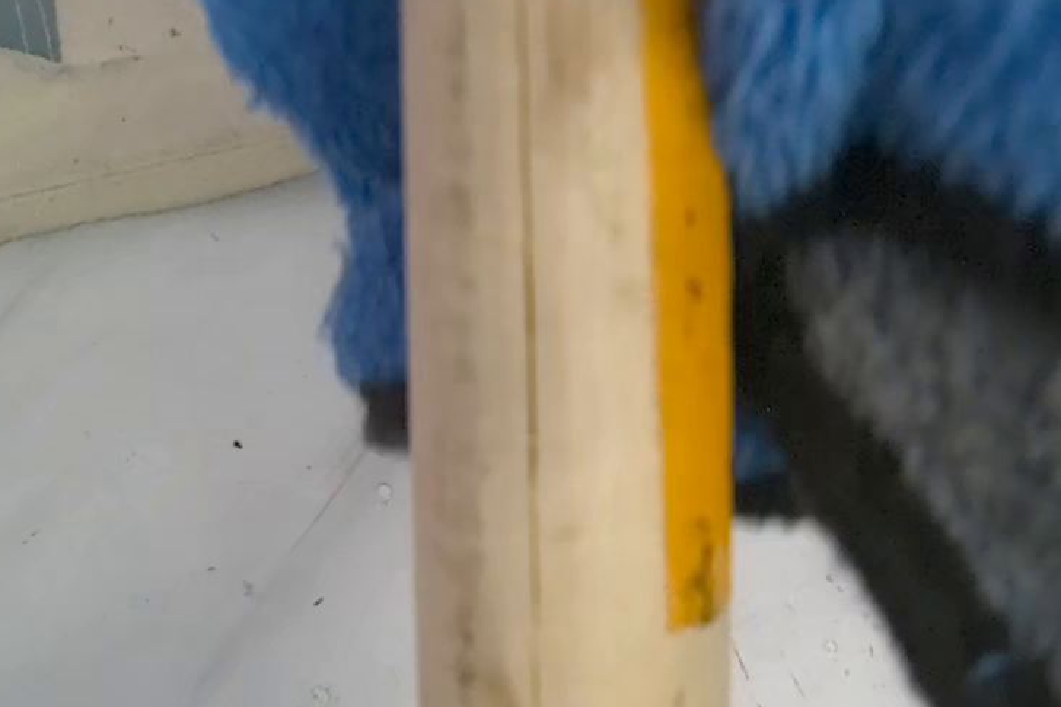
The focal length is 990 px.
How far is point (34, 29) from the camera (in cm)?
30.9
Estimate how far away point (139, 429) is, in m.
0.263
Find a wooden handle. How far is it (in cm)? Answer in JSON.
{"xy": [563, 178], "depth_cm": 6.1}
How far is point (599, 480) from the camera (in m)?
0.062
